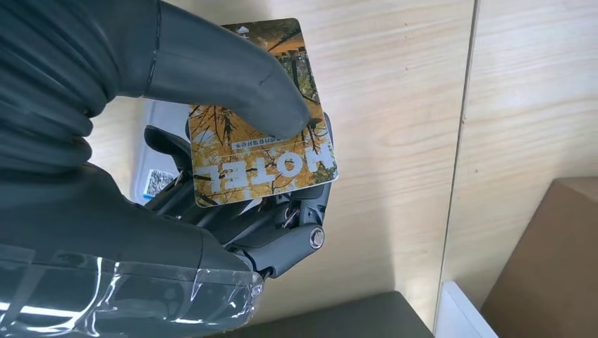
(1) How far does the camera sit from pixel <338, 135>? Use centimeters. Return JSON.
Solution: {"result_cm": 25.7}
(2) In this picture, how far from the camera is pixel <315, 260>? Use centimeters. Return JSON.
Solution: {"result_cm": 33.1}
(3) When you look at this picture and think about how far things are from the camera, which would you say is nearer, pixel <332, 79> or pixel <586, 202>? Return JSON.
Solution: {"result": "pixel <332, 79>"}
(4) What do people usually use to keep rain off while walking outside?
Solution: An umbrella
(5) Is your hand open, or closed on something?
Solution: Closed on something
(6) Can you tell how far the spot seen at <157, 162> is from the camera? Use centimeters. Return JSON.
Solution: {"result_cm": 24.5}
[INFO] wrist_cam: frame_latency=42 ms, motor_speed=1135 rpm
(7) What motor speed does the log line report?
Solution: 1135 rpm
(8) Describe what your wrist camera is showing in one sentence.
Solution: A dark robotic hand holds a card with an autumn tree print and the word HOTEL over a pale wood-grain surface, with part of a brown box at the right.
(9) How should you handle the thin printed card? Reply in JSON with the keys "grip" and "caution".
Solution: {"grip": "pinch it lightly by its flat faces or edges", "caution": "avoid bending or scratching it"}
